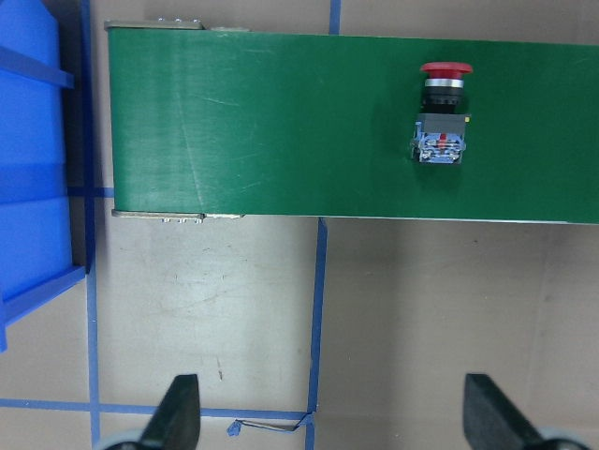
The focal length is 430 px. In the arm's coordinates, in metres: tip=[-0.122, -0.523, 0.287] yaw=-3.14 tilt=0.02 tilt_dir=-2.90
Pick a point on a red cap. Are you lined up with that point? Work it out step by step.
Red cap: pixel (437, 69)
Where the gripper would land: (311, 251)
Error right in the image ≈ 0.100 m
Error up in the image ≈ 0.159 m
Image right, in the arm's axes = (cos(yaw), sin(yaw)) = (cos(-3.14), sin(-3.14)) = (-1.000, -0.002)
Image up, in the arm's axes = (-sin(yaw), cos(yaw)) = (0.002, -1.000)
Move = error right * image right + error up * image up = 0.100 * (-1.000, -0.002) + 0.159 * (0.002, -1.000) = (-0.100, -0.159) m
New position = tip + move = (-0.122, -0.523) + (-0.100, -0.159) = (-0.222, -0.682) m
Distance to move = sqrt((-0.100)^2 + (-0.159)^2) = 0.188 m
Lined up (within 0.02 m)? 0.188 >= 0.02, so no
